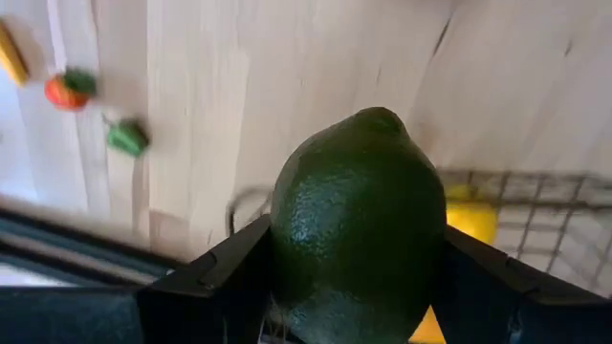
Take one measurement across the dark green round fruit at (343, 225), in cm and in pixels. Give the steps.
Actual size ~ 4.6 cm
Edges: (272, 225), (445, 225)
Size in the image = 445 - 272 = 173 px
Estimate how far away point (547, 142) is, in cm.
25.1
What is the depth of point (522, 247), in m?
0.29
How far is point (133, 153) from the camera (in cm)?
29.5
